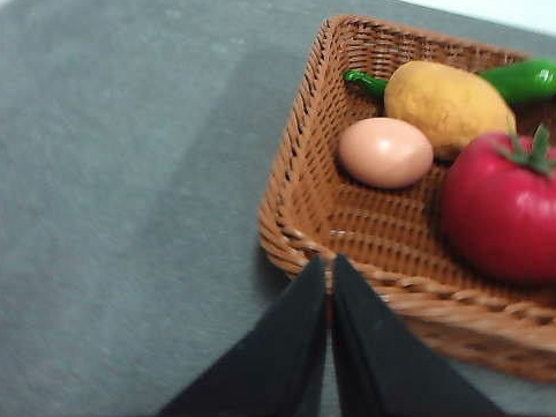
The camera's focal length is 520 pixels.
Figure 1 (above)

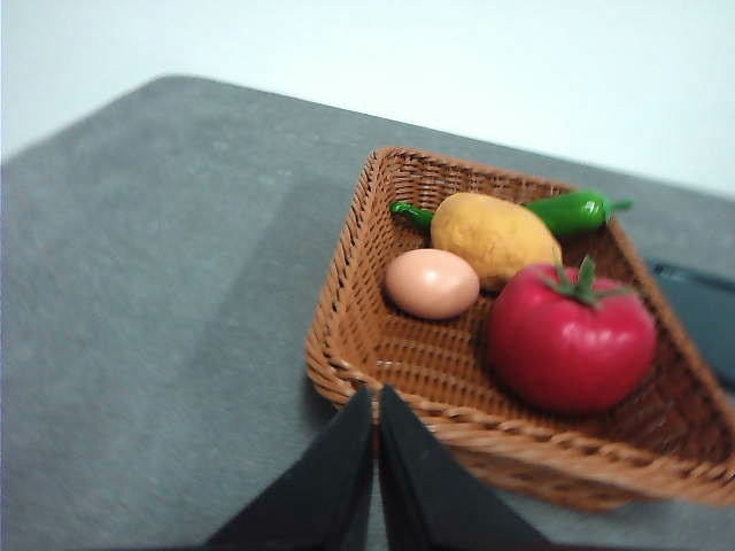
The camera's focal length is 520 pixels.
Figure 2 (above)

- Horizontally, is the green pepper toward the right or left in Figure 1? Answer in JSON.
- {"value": "right"}
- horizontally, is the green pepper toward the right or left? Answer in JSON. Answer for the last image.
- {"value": "right"}
